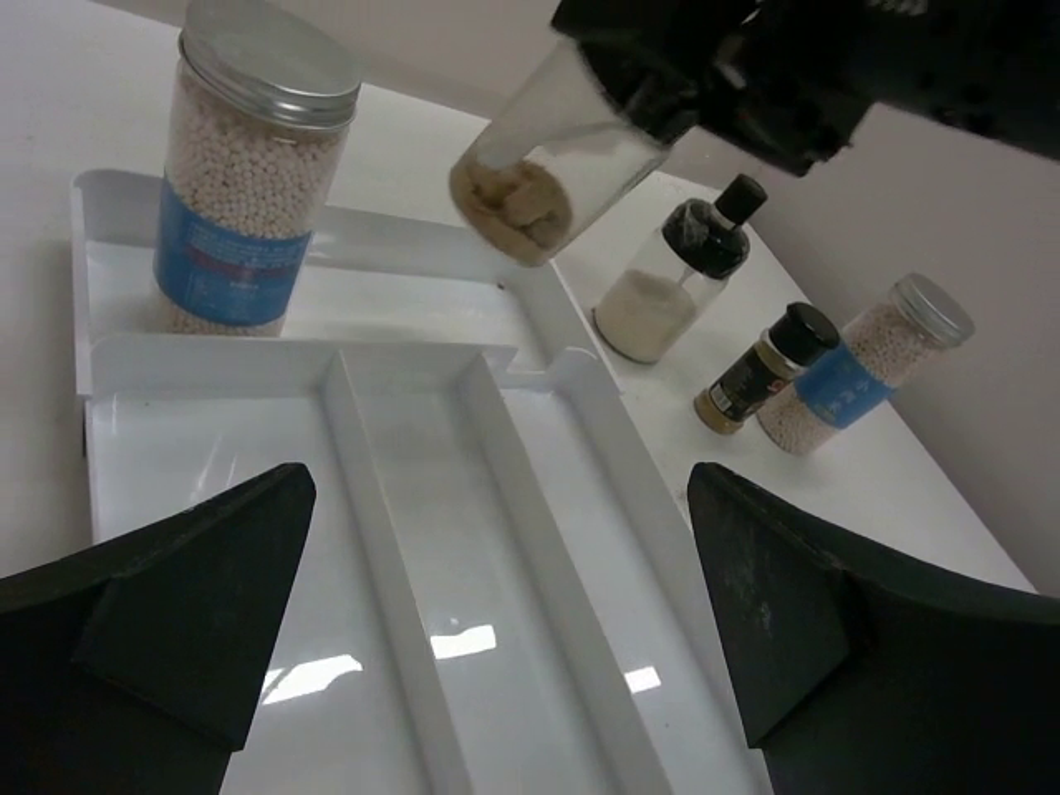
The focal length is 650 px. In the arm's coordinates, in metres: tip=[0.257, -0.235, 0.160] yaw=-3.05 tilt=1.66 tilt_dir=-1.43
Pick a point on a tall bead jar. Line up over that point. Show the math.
Tall bead jar: pixel (267, 90)
Spot straight below the gripper: (322, 697)
Error right in the picture: about -0.088 m
Error up in the picture: about 0.123 m
Picture right, in the arm's axes = (cos(yaw), sin(yaw)) = (cos(-3.05), sin(-3.05)) = (-0.996, -0.091)
Picture up, in the arm's axes = (-sin(yaw), cos(yaw)) = (0.091, -0.996)
Move = error right * picture right + error up * picture up = -0.088 * (-0.996, -0.091) + 0.123 * (0.091, -0.996) = (0.099, -0.114) m
Target = tip + move = (0.257, -0.235) + (0.099, -0.114) = (0.356, -0.349) m
Length of the move = sqrt(0.099^2 + (-0.114)^2) = 0.151 m
Already lined up (within 0.02 m)? 0.151 >= 0.02, so no
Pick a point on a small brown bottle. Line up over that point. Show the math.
Small brown bottle: pixel (804, 335)
Spot straight below the gripper: (322, 697)
Error right in the picture: about 0.232 m
Error up in the picture: about 0.233 m
Picture right, in the arm's axes = (cos(yaw), sin(yaw)) = (cos(-3.05), sin(-3.05)) = (-0.996, -0.091)
Picture up, in the arm's axes = (-sin(yaw), cos(yaw)) = (0.091, -0.996)
Move = error right * picture right + error up * picture up = 0.232 * (-0.996, -0.091) + 0.233 * (0.091, -0.996) = (-0.210, -0.253) m
Target = tip + move = (0.257, -0.235) + (-0.210, -0.253) = (0.047, -0.488) m
Length of the move = sqrt((-0.210)^2 + (-0.253)^2) = 0.329 m
Already lined up (within 0.02 m)? 0.329 >= 0.02, so no
